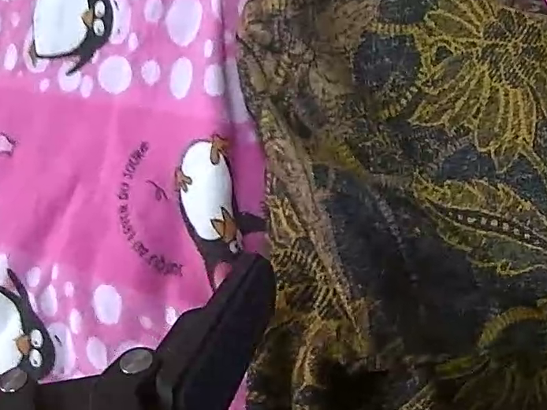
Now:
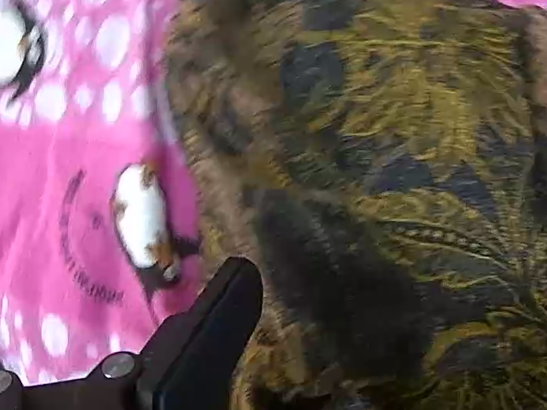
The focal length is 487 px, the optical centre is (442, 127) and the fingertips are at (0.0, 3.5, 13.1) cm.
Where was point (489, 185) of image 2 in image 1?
[544, 179]
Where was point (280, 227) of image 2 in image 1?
[350, 207]
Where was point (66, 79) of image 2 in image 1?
[133, 53]
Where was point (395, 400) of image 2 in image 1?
[449, 377]
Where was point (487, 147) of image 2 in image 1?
[544, 143]
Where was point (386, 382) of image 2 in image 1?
[443, 360]
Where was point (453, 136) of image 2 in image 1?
[514, 131]
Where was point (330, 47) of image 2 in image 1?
[404, 40]
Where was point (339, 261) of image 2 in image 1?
[404, 242]
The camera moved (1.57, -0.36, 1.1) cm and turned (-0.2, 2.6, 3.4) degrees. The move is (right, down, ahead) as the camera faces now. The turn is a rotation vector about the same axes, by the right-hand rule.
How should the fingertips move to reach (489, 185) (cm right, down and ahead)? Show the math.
Match in image 1: (544, 179)
Lens distortion: too large to triangulate
Depth: about 18.4 cm
Right of the camera = (x - centre x) * depth / focal length = (489 - 442) * 18.4 / 487 = 1.8 cm
Down from the camera = (y - centre y) * depth / focal length = (185 - 127) * 18.4 / 487 = 2.2 cm
Offset = (right, down, depth) - fingertips = (1.8, 2.2, 18.4) - (0.0, 3.5, 13.1) = (1.8, -1.3, 5.3) cm
Between the fingers? no
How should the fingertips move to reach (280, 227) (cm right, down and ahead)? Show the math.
Match in image 1: (350, 207)
Lens distortion: too large to triangulate
Depth: about 14.8 cm
Right of the camera: about -5.2 cm
Down from the camera: about 3.2 cm
Offset = (right, down, depth) - fingertips = (-5.2, 3.2, 14.8) - (0.0, 3.5, 13.1) = (-5.2, -0.3, 1.7) cm
Between the fingers? no
